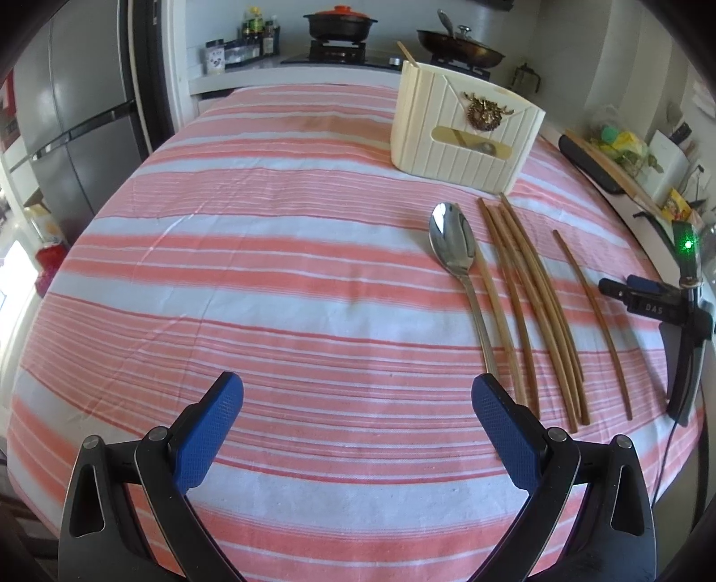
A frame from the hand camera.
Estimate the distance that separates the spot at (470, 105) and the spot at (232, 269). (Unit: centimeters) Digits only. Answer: 26.6
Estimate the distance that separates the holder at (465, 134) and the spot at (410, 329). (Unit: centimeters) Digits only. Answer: 21.9
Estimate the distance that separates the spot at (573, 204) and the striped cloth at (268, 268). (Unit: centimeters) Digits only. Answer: 45.5
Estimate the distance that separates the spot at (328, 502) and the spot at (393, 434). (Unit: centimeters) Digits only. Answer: 5.0
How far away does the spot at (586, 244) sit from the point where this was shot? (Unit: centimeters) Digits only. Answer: 26.7
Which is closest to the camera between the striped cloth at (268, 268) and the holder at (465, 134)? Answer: striped cloth
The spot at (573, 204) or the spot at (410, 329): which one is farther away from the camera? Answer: spot at (573, 204)
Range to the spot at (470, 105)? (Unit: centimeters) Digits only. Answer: 21.0
